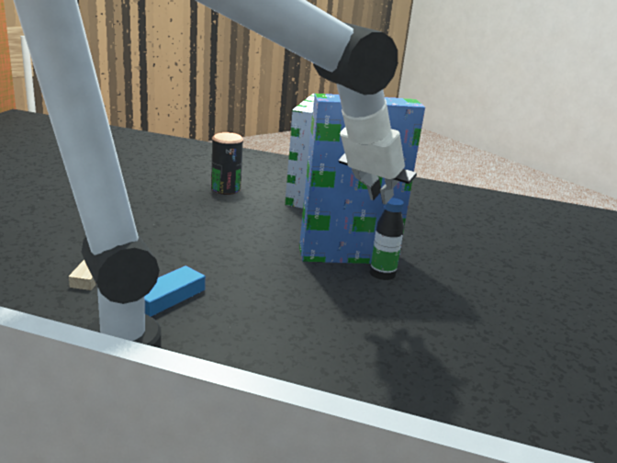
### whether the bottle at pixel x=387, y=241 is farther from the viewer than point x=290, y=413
Yes.

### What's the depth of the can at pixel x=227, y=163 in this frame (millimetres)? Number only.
1294

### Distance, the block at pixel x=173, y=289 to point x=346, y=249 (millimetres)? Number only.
325

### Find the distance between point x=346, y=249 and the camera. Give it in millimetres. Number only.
1080

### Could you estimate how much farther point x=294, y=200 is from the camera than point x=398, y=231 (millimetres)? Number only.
283

